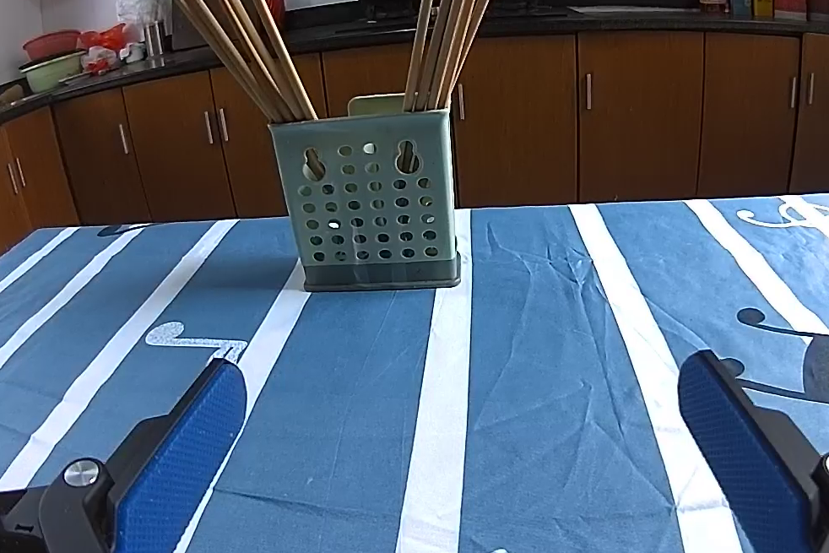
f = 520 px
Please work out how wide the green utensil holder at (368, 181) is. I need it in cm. 12.9 cm
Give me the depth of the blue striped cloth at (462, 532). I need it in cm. 20.7 cm
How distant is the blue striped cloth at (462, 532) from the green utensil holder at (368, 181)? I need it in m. 0.249 m
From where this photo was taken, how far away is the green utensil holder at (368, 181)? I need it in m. 0.377 m
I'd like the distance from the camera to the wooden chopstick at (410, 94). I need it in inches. 13.7 in
